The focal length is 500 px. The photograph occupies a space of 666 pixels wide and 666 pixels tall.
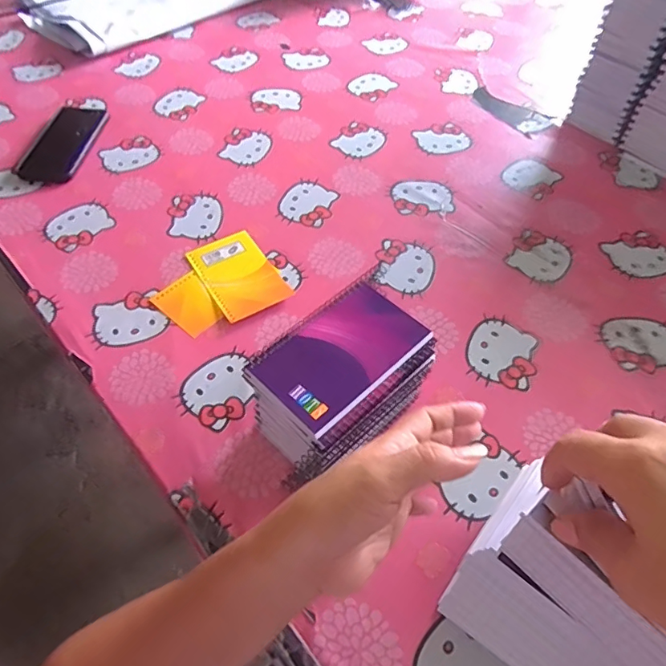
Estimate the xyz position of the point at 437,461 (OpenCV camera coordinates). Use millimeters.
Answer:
(51, 63, 240)

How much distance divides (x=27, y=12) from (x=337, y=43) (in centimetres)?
59.1

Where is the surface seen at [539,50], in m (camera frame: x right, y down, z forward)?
(0.378, -0.516, 0.925)

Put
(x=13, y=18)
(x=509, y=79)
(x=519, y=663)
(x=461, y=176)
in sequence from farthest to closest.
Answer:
(x=13, y=18) → (x=509, y=79) → (x=461, y=176) → (x=519, y=663)

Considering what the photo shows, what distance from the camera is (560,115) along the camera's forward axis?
0.794m

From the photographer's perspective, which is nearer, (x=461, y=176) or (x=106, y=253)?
(x=106, y=253)

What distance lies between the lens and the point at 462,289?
22.99 inches

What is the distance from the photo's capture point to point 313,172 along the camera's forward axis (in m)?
0.705

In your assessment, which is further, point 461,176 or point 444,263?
point 461,176

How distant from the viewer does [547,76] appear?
88.0cm

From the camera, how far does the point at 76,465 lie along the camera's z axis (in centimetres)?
137.2

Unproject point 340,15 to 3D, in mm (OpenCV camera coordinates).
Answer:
(16, -623, 1004)

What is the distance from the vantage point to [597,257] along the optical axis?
0.615 m

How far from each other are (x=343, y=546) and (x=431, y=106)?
74.3 cm

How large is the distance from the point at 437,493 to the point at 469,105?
643 mm

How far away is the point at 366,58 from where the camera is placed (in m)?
0.910

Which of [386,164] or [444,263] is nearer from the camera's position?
[444,263]

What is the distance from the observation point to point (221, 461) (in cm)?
45.5

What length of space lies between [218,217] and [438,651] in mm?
538

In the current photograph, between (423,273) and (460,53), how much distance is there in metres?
0.556

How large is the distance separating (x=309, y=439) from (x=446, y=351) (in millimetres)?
222

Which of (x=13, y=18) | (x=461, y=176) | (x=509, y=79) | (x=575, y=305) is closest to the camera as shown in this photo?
(x=575, y=305)

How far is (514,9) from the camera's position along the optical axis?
3.362 ft
